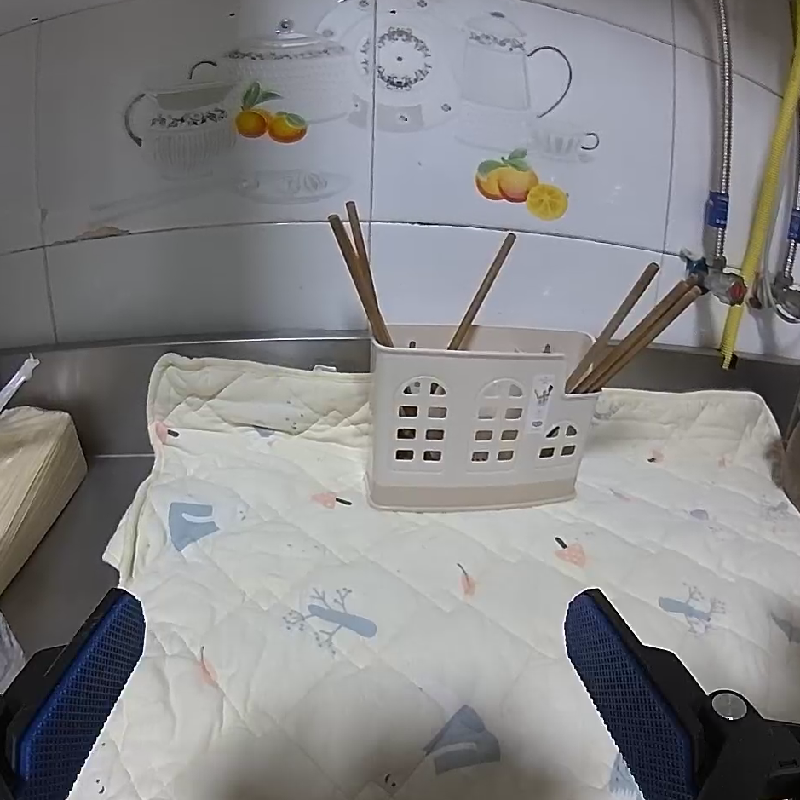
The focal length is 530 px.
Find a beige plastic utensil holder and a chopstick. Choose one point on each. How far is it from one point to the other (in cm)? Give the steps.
Beige plastic utensil holder: at (479, 428), depth ≈ 40.2 cm
Chopstick: at (460, 335), depth ≈ 40.4 cm
Offset across the image ≈ 7.5 cm
Depth offset = 40.4 - 40.2 = 0.2 cm
Distance = √(offset across the image² + depth offset²) = √(7.5² + 0.2²) = 7.5 cm
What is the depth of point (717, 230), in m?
0.438
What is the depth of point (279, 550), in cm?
38.5
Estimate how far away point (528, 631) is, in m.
0.317
